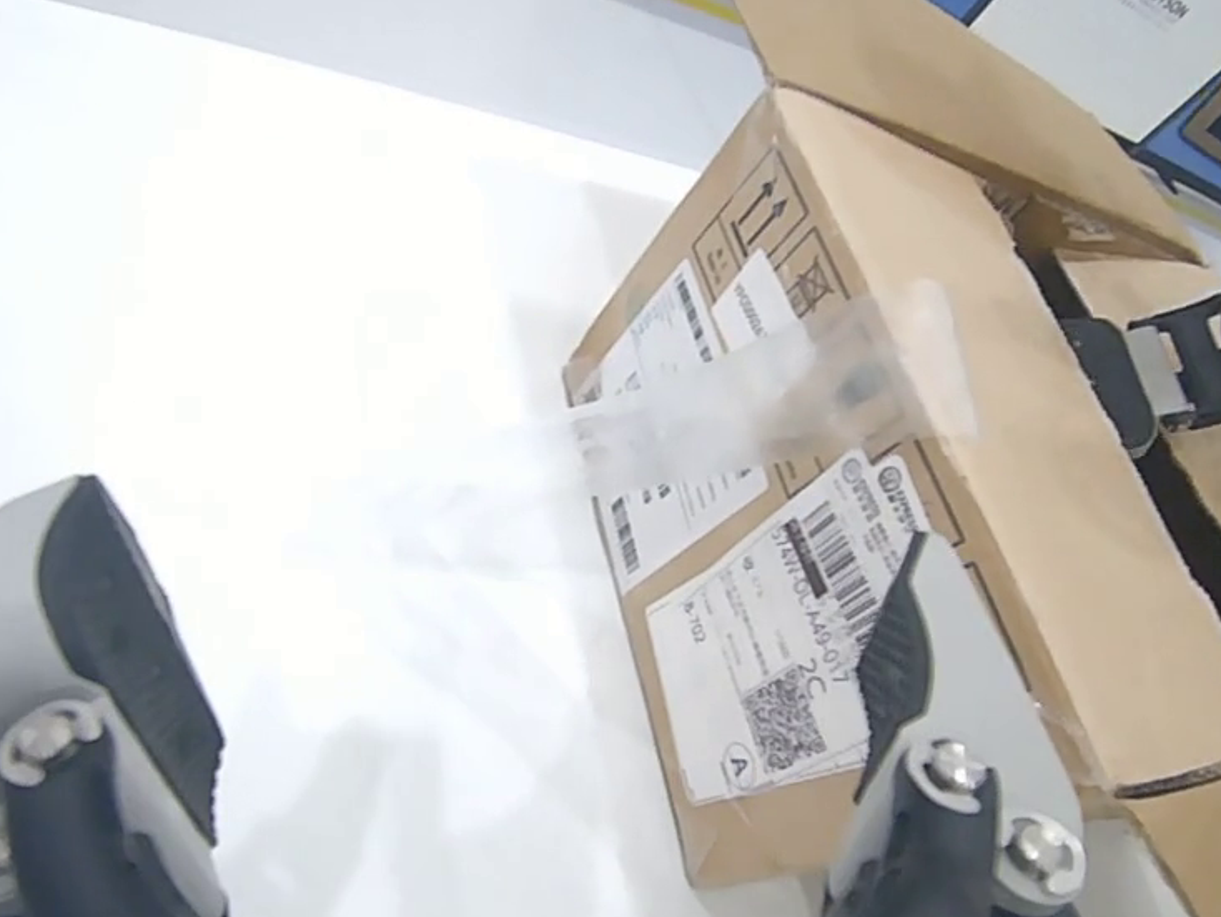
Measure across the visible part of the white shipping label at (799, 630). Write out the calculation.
Real size ≈ 7.7 cm
Opposite edges: (771, 516), (834, 771)
Size in pixels = √((834 − 771)² + (771 − 516)²) = 263 px
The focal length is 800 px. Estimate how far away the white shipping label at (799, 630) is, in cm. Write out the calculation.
Depth = focal length × real size / size in pixels = 800 × 7.7 / 263 = 23.4 cm
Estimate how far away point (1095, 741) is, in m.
0.160
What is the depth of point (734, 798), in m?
0.262
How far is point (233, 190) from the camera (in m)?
0.360
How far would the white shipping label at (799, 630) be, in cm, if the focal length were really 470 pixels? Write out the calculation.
Depth = focal length × real size / size in pixels = 470 × 7.7 / 263 = 13.8 cm
